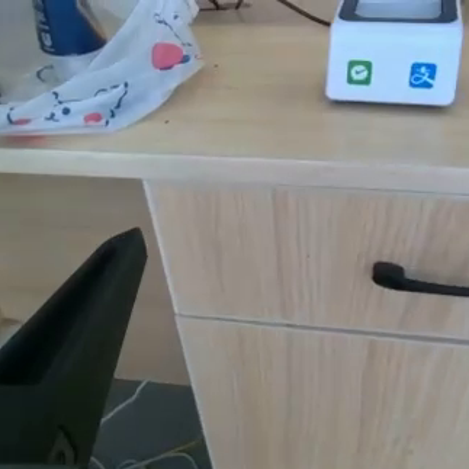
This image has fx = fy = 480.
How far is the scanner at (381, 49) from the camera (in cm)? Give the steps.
True size ≈ 9.4 cm
Edge pixels: (328, 46), (460, 54)
Size in the image = √((460 - 328)² + (54 - 46)²) = 132 px
Distance from the camera = focal length × true size / size in the image = 480 × 9.4 / 132 = 34.2 cm
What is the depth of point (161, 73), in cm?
35.7
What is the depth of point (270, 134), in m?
0.335
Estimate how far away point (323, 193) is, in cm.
31.3
